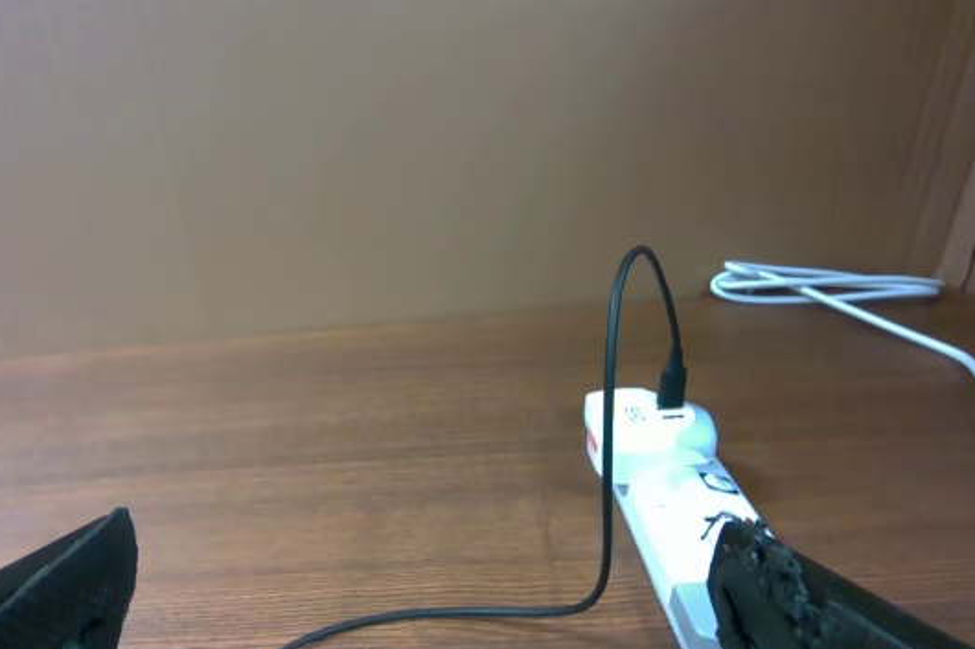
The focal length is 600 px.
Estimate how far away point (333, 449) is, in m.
0.440
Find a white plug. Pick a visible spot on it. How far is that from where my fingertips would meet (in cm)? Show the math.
Where the fingertips would meet: pixel (423, 548), depth ≈ 9.5 cm
White plug: pixel (677, 489), depth ≈ 33.2 cm
Forward = object depth - fingertip depth = 33.2 - 9.5 = 23.7 cm
Right of the fingertips ≈ 14.2 cm
Down from the fingertips ≈ 5.5 cm
Total distance = √(forward² + right² + down²) = √(23.7² + 14.2² + 5.5²) = 28.2 cm
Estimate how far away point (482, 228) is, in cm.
60.0
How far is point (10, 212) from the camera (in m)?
0.574
